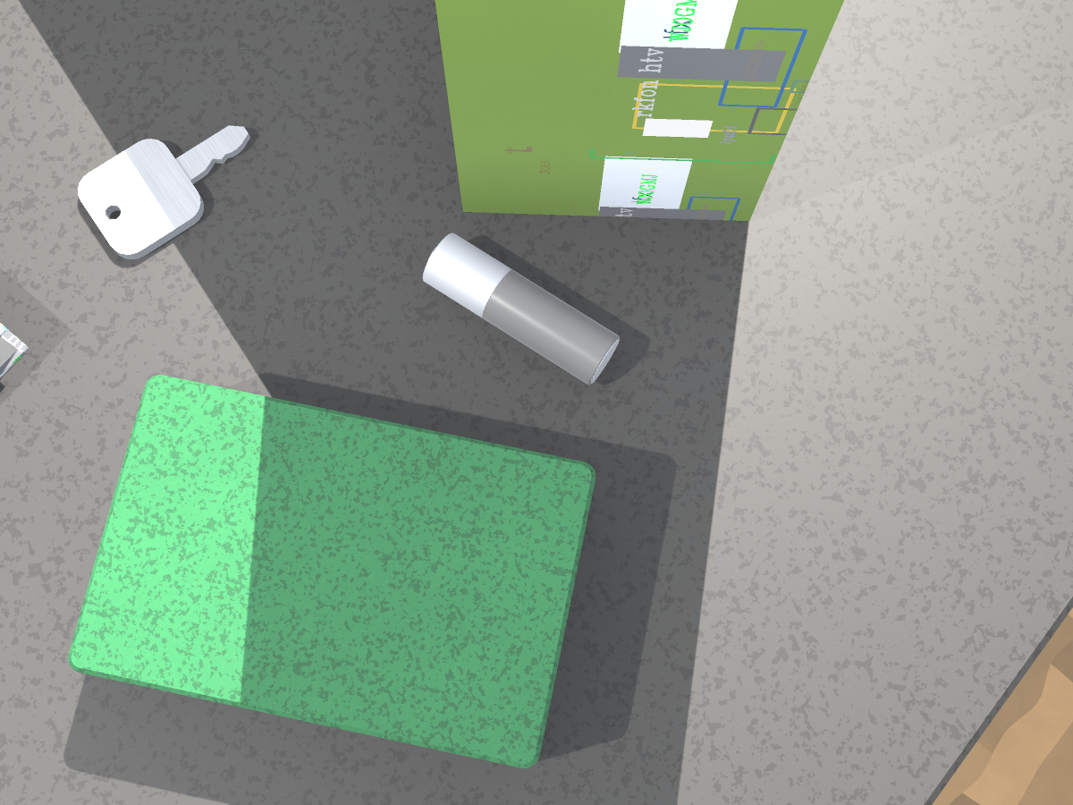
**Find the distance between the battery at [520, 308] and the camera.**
About 13.1 inches

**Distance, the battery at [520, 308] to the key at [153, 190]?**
About 4.0 inches

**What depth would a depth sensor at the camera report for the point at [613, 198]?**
About 13.4 inches

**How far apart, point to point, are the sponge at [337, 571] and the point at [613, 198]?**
About 4.5 inches

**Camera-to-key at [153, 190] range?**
About 13.8 inches

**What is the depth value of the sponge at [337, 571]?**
About 11.9 inches

